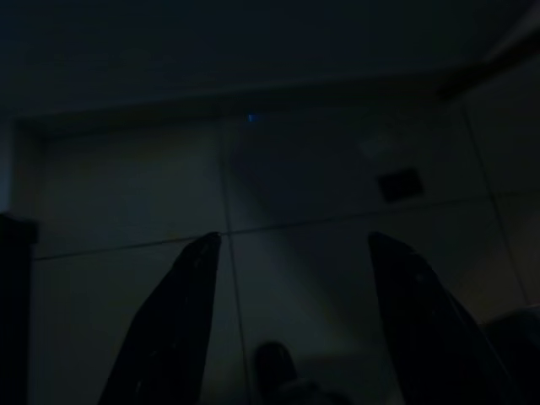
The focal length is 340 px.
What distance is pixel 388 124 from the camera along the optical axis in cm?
82.1

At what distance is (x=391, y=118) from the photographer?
2.709 ft

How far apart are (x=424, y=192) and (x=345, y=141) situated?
0.214 meters

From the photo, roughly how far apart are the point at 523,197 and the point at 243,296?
686mm

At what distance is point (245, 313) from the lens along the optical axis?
0.646m

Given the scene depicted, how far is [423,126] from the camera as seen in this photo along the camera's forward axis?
0.824m

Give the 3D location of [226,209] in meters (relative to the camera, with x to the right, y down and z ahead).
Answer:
(-0.093, 0.015, 0.718)

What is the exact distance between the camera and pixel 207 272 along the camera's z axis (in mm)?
94

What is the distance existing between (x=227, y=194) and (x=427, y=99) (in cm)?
55.1

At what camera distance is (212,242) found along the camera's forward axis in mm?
97

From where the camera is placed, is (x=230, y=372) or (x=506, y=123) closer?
(x=230, y=372)

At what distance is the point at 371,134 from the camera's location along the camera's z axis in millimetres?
809

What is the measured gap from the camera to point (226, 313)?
2.113 feet

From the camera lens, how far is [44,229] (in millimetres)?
687

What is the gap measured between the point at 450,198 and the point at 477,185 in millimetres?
81

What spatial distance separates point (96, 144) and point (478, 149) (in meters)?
0.904

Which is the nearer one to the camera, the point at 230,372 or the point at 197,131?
the point at 230,372

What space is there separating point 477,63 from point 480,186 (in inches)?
10.84

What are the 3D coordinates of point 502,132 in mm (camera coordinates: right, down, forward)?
(570, -172, 836)

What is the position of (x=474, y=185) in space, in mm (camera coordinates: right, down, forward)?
(475, -40, 792)

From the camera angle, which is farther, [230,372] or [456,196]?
[456,196]
